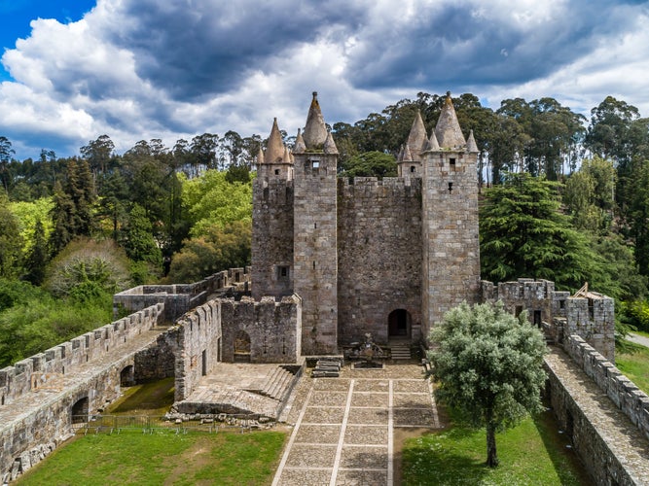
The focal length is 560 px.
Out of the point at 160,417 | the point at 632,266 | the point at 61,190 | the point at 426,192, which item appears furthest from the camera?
the point at 61,190

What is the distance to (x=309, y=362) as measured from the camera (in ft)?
85.1

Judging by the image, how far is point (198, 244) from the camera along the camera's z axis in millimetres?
44670

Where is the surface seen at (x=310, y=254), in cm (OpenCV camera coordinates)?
(-65, 53, 2649)

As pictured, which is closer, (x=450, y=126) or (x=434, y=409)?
(x=434, y=409)

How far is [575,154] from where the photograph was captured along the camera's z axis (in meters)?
77.3

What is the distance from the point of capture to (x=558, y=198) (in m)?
41.6

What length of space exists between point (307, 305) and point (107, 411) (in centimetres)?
981

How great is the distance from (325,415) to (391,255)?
10.3 m

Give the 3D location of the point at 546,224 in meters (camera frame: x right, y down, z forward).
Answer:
(11.59, -0.99, 29.53)

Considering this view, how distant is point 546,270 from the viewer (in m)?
28.9

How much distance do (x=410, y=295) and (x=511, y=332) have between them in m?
13.0

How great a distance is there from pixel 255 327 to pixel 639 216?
118 feet

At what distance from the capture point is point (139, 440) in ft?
57.6

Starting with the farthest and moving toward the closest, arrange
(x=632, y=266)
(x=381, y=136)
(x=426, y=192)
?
1. (x=381, y=136)
2. (x=632, y=266)
3. (x=426, y=192)

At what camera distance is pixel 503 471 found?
49.8 ft

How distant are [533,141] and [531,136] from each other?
129cm

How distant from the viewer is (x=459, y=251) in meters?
25.6

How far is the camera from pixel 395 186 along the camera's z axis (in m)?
28.0

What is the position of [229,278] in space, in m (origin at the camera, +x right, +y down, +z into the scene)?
(-6.71, 2.50, 39.46)

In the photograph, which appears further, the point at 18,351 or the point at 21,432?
the point at 18,351

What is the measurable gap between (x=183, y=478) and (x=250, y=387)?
610cm

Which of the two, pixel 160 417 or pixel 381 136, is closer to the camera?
pixel 160 417
